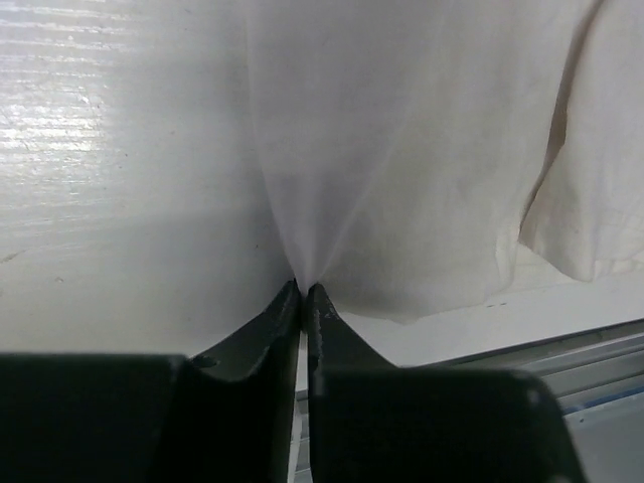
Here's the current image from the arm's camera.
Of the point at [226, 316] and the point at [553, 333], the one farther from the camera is the point at [553, 333].
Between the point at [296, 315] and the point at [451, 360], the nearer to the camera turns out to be the point at [296, 315].
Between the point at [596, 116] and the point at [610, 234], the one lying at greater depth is the point at [610, 234].
